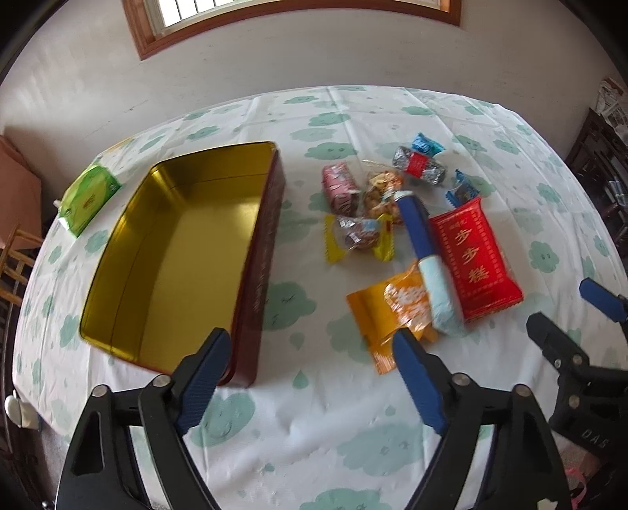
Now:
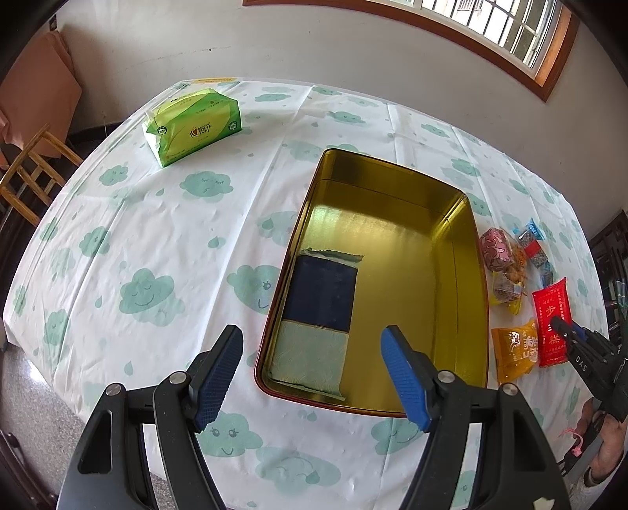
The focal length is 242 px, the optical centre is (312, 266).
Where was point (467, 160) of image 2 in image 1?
[334, 110]
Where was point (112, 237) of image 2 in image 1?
[55, 299]
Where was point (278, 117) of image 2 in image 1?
[148, 161]
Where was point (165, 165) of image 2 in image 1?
[77, 236]
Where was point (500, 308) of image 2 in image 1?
[360, 258]
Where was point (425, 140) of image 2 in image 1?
[281, 115]
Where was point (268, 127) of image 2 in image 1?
[138, 175]
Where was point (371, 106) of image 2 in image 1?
[234, 109]
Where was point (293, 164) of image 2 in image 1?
hidden
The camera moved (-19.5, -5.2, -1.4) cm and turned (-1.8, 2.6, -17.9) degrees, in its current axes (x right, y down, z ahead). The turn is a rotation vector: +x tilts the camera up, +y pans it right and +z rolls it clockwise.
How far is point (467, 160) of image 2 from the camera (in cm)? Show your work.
Same point in image 1: (334, 110)
Lens distortion: too large to triangulate
Depth ≈ 36.7 cm
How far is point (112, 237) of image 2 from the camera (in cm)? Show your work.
Same point in image 1: (55, 299)
Lens distortion: too large to triangulate
Depth ≈ 21.5 cm
